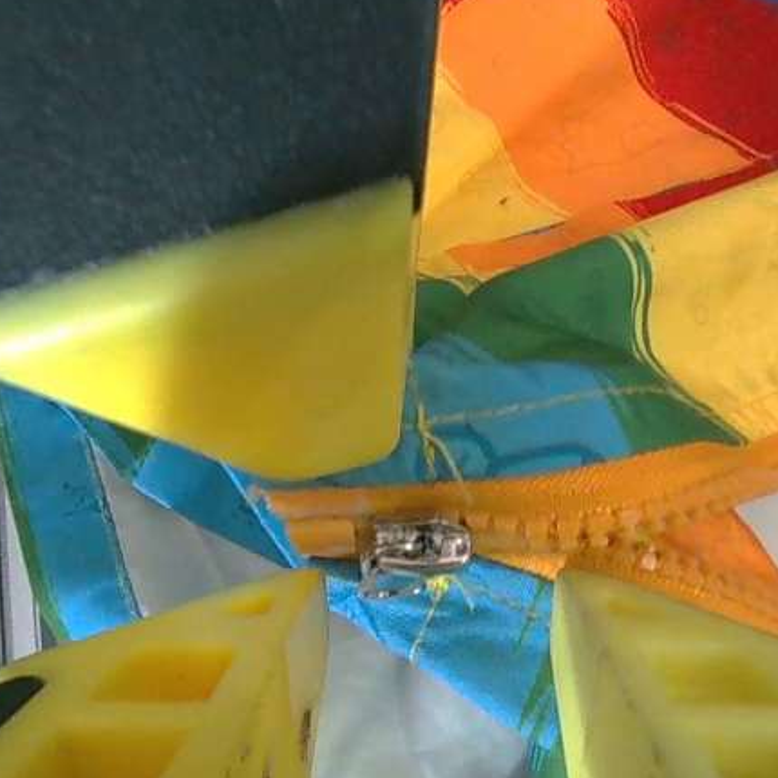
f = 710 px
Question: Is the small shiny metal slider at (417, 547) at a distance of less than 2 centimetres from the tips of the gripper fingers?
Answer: yes

